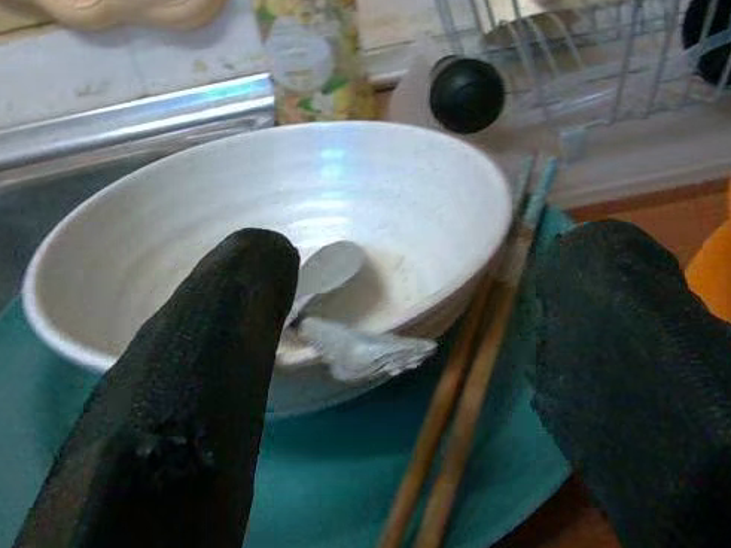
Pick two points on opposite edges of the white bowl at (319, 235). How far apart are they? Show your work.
Physical size ≈ 15.7 cm
Opposite edges: (29, 266), (510, 215)
Size in pixels = √((510 − 29)² + (266 − 215)²) = 484 px
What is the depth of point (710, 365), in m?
0.063
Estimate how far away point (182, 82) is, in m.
0.595
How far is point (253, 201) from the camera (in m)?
0.278
